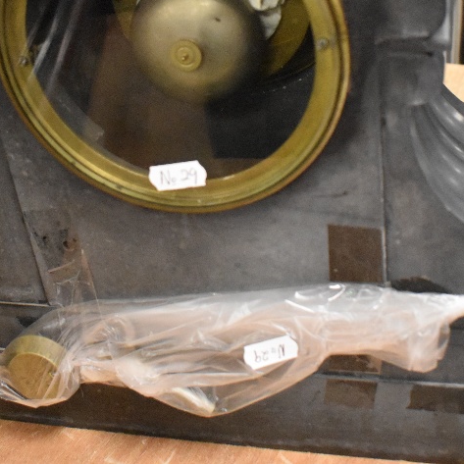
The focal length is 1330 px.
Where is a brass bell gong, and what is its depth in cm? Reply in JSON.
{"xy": [196, 38], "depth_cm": 61.6}
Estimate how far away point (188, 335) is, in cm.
67.0
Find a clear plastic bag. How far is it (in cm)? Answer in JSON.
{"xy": [232, 342], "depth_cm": 66.5}
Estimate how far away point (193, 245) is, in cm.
65.9
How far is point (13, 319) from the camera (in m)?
0.70
